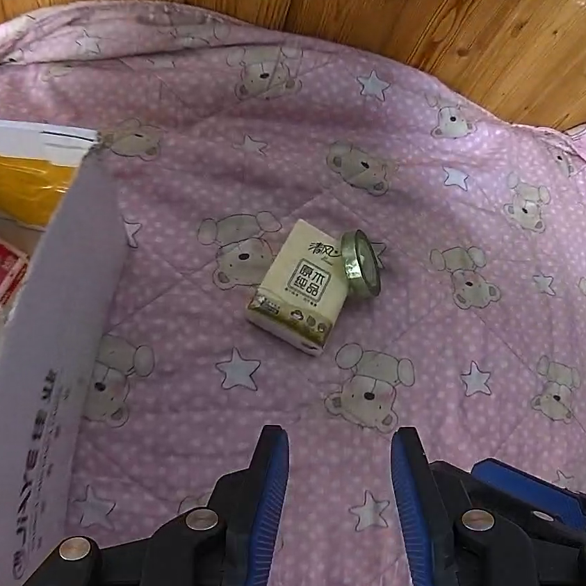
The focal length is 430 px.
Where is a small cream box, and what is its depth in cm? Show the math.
Location: (301, 294)
Opposite edges: (279, 338), (334, 239)
Size in pixels = sqrt((334 - 279)**2 + (338 - 239)**2) = 113 px
Real size ~ 7.7 cm
Depth = focal length * real size / size in pixels = 430 * 7.7 / 113 = 29.3 cm
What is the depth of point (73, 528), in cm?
20.6
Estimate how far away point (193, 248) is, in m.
0.281
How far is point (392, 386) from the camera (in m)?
0.296
